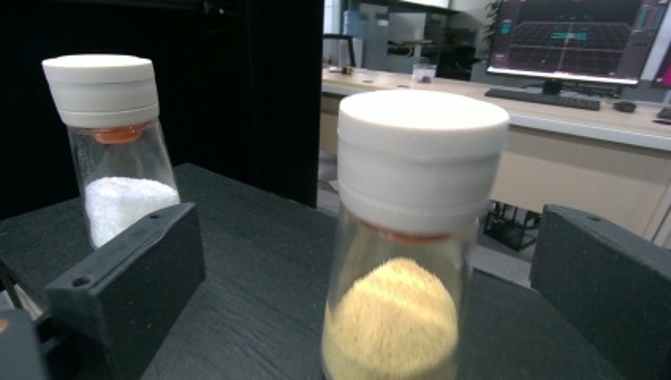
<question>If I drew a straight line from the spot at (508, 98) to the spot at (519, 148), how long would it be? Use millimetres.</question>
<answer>271 mm</answer>
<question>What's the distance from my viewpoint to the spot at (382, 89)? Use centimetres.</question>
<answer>170 cm</answer>
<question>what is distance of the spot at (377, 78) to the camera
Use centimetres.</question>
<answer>199 cm</answer>
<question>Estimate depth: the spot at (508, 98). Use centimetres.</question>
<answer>151 cm</answer>
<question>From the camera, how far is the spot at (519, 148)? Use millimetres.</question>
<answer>1369 mm</answer>
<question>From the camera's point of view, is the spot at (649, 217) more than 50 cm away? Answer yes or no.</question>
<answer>yes</answer>
